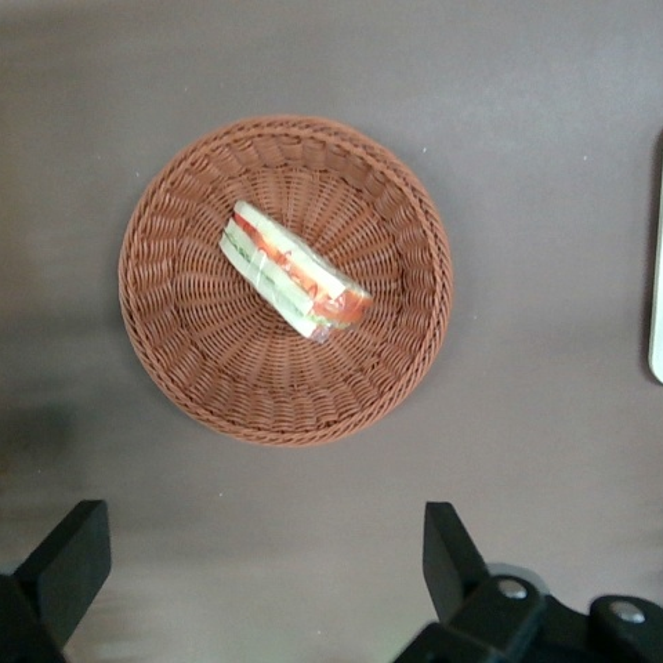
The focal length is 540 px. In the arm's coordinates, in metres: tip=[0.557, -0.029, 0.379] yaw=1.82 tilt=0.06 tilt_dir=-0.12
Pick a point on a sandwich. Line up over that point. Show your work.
Sandwich: pixel (293, 272)
Where the gripper would land: (300, 332)
Offset right in the picture ≈ -0.005 m
Offset up in the picture ≈ 0.044 m
Picture right, in the arm's axes = (cos(yaw), sin(yaw)) = (cos(1.82), sin(1.82)) = (-0.247, 0.969)
Picture up, in the arm's axes = (-sin(yaw), cos(yaw)) = (-0.969, -0.247)
Move = offset right × picture right + offset up × picture up = -0.005 × (-0.247, 0.969) + 0.044 × (-0.969, -0.247) = (-0.041, -0.016) m
Goal = tip + move = (0.557, -0.029) + (-0.041, -0.016) = (0.516, -0.045) m
Distance to move = √((-0.041)² + (-0.016)²) = 0.044 m
Lined up before the move (within 0.02 m)? 0.044 ≥ 0.02, so no
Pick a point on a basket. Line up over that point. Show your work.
Basket: pixel (183, 346)
Where the gripper would land: (300, 332)
Offset right in the picture ≈ -0.120 m
Offset up in the picture ≈ -0.037 m
Picture right, in the arm's axes = (cos(yaw), sin(yaw)) = (cos(1.82), sin(1.82)) = (-0.247, 0.969)
Picture up, in the arm's axes = (-sin(yaw), cos(yaw)) = (-0.969, -0.247)
Move = offset right × picture right + offset up × picture up = -0.120 × (-0.247, 0.969) + (-0.037) × (-0.969, -0.247) = (0.065, -0.107) m
Goal = tip + move = (0.557, -0.029) + (0.065, -0.107) = (0.622, -0.136) m
Distance to move = √(0.065² + (-0.107)²) = 0.125 m
Lined up before the move (within 0.02 m)? 0.125 ≥ 0.02, so no
